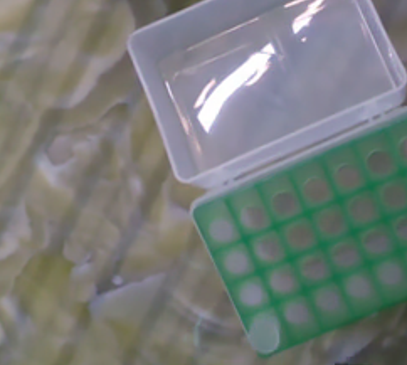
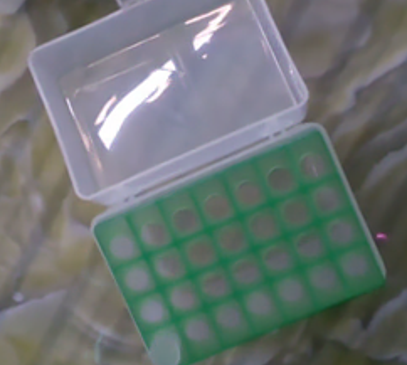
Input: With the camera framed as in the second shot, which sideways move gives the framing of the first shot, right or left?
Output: Left
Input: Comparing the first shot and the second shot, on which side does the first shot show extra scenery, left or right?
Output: Left
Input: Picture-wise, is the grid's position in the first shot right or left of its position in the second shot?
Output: Right
